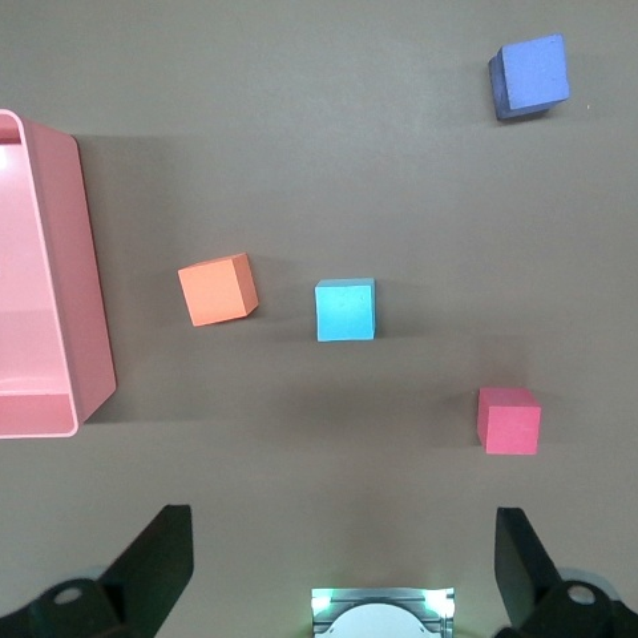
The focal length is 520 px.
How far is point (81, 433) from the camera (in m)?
0.650
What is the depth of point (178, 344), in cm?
62.0
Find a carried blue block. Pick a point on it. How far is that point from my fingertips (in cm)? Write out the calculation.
Where the fingertips would meet: at (346, 519), depth ≈ 16.4 cm
Carried blue block: at (343, 299), depth ≈ 54.0 cm
Ahead = object depth - fingertip depth = 54.0 - 16.4 = 37.6 cm
Right of the fingertips ≈ -2.7 cm
Down from the fingertips ≈ -8.8 cm
Distance = sqrt(ahead^2 + right^2 + down^2) = sqrt(37.6^2 + (-2.7)^2 + (-8.8)^2) = 38.7 cm
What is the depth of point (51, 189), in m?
0.502
